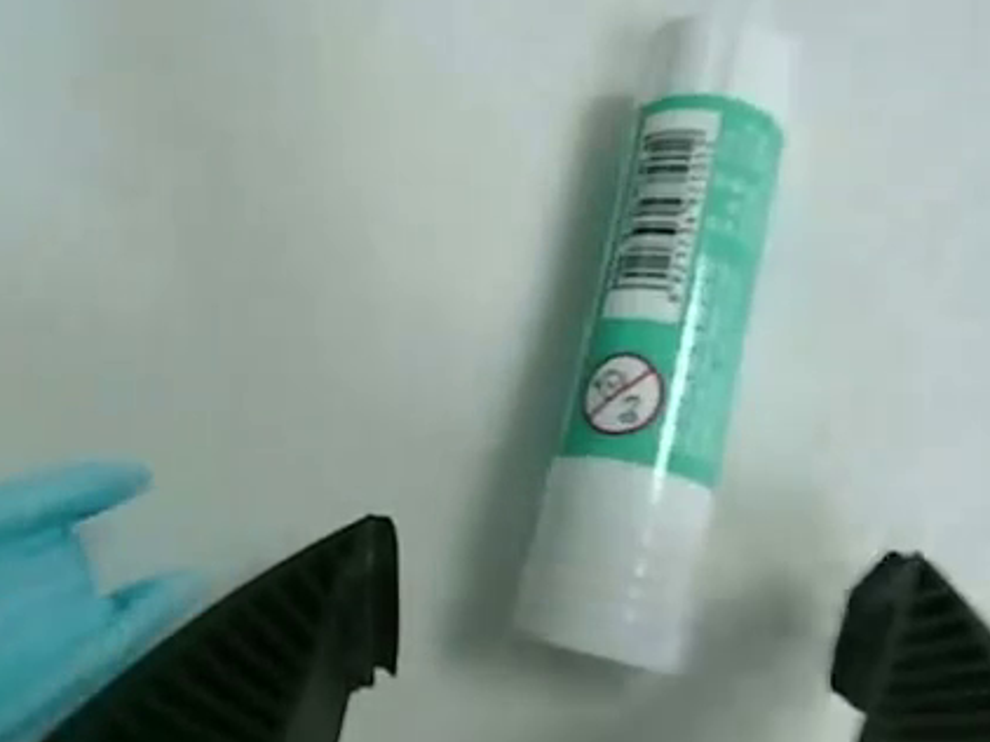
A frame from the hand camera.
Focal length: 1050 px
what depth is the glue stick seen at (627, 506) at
Roughly 14 cm.

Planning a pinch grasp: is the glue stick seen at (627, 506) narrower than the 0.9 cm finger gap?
No.

